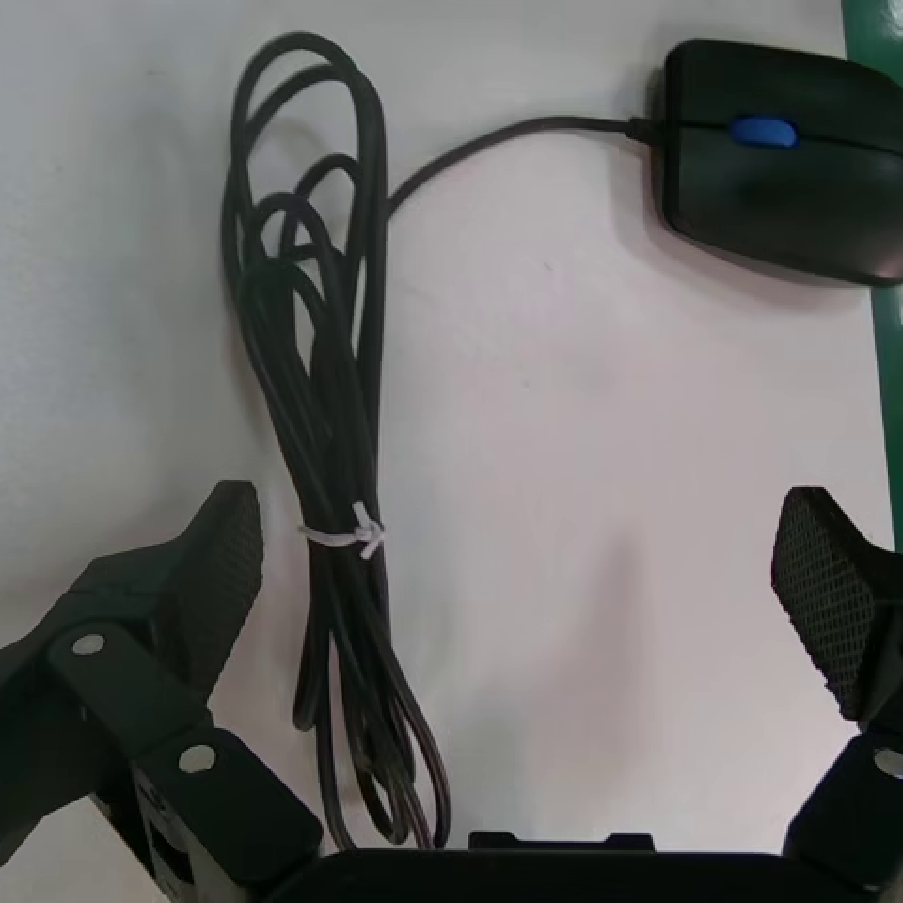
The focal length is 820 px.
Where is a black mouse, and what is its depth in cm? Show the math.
Position in the image: (804, 183)
Edges: (777, 264), (822, 57)
Size in the image = √((822 − 777)² + (264 − 57)²) = 212 px
True size ≈ 5.9 cm
Distance from the camera = focal length × true size / size in the image = 820 × 5.9 / 212 = 22.8 cm
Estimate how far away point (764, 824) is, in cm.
24.6
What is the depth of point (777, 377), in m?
0.25
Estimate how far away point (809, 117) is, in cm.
22.6
